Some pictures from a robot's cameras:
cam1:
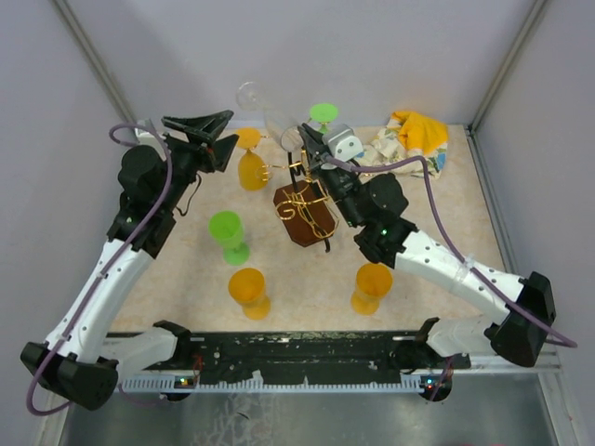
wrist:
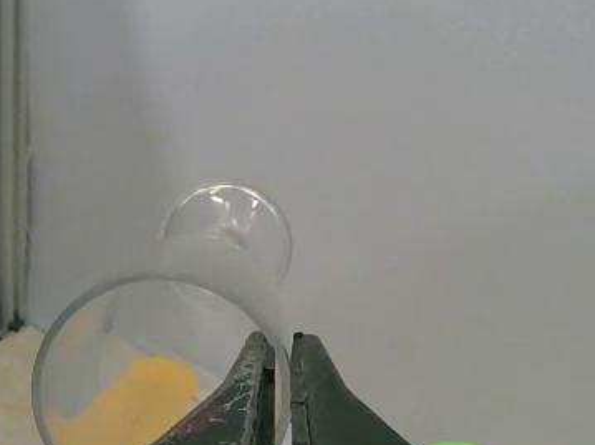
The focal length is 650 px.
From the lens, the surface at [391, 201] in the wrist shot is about 632mm away.
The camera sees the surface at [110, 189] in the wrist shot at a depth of 800mm.
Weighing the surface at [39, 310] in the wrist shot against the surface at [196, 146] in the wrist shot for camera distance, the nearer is the surface at [196, 146] in the wrist shot.
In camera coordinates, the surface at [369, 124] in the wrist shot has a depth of 623mm.
